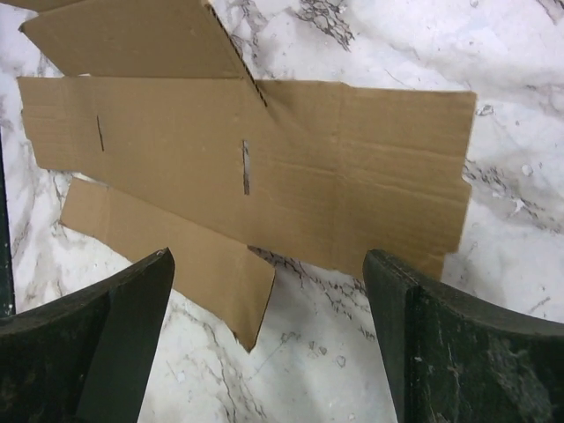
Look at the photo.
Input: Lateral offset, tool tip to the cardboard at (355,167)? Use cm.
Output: Right by 3.9 cm.
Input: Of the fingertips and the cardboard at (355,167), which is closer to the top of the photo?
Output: The cardboard at (355,167).
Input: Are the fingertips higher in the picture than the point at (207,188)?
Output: No.
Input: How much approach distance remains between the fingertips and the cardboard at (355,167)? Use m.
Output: Around 0.030 m.
